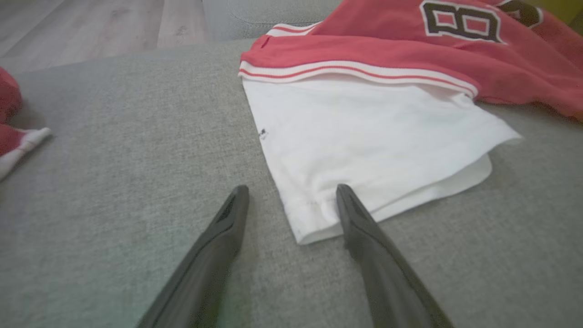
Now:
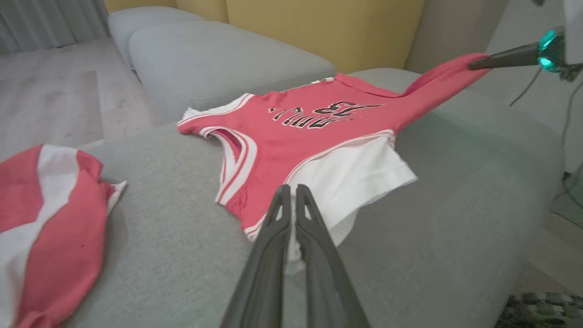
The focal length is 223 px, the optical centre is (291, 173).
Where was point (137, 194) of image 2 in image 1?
[53, 162]
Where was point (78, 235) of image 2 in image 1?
out of view
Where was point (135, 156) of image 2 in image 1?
[105, 81]
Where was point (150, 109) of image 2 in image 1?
[208, 42]
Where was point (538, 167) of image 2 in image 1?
out of view
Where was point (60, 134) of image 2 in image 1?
[114, 52]
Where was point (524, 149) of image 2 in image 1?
out of view
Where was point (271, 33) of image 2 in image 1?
out of view
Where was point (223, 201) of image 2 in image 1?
moved
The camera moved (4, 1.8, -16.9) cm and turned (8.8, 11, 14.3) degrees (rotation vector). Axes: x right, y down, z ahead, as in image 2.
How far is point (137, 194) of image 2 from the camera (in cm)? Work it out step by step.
In image 1: (53, 162)
Lens distortion: too large to triangulate
Depth by eye ≈ 25.0 cm
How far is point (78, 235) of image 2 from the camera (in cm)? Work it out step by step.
In image 1: out of view, so can't triangulate
Depth by eye ≈ 17.8 cm
